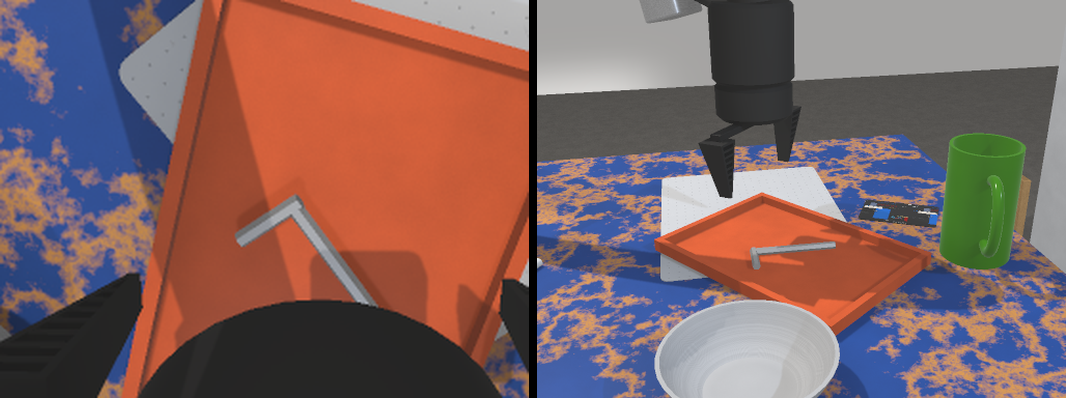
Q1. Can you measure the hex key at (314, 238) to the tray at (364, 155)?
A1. 41 millimetres

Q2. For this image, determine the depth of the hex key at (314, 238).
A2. 231 millimetres

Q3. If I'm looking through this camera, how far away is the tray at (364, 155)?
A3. 222 millimetres

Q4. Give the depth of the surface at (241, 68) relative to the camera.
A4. 216 millimetres

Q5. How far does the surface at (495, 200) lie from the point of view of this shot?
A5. 221 millimetres

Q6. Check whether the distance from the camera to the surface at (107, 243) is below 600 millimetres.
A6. yes

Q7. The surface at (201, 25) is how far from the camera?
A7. 203 millimetres

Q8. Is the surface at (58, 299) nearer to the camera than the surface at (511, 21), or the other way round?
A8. the surface at (511, 21)

